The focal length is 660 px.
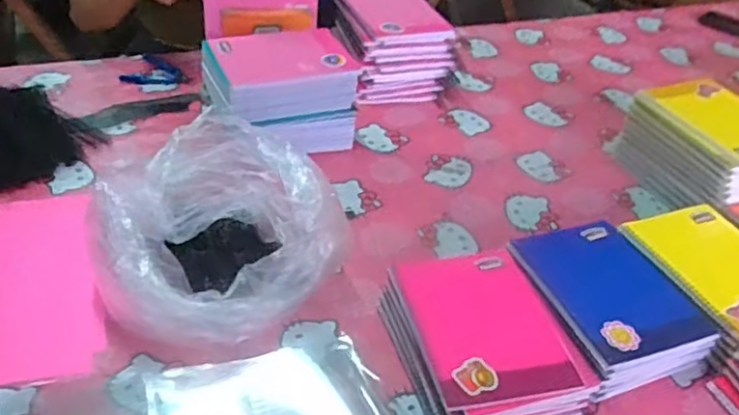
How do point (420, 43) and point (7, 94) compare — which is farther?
point (420, 43)

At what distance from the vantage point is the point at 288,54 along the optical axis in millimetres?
1025

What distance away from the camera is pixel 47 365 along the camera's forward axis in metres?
0.685

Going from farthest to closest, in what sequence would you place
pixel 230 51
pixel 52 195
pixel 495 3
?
1. pixel 495 3
2. pixel 230 51
3. pixel 52 195

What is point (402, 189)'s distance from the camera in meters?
0.986

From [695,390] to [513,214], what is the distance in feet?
1.067

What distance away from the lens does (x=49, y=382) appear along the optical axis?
0.666m

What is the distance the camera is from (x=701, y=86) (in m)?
1.057

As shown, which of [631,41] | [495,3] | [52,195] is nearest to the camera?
[52,195]

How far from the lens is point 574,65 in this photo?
1356 mm

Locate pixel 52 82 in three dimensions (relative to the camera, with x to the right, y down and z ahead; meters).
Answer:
(-0.556, -0.219, 1.138)

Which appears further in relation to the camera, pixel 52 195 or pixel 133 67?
pixel 133 67

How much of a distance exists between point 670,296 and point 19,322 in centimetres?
74.3

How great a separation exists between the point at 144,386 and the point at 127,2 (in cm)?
78.6

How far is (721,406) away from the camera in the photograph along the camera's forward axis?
722 mm

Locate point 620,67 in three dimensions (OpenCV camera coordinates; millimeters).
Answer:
(510, -286, 1361)

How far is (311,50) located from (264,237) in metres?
0.378

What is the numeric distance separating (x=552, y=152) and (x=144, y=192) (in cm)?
66.8

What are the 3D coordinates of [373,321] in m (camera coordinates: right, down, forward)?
(0.004, 0.133, 0.767)

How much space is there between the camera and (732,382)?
73.1cm

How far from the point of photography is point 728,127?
1.048m

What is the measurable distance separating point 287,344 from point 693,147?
0.610 meters

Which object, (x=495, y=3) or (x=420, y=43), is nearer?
(x=420, y=43)
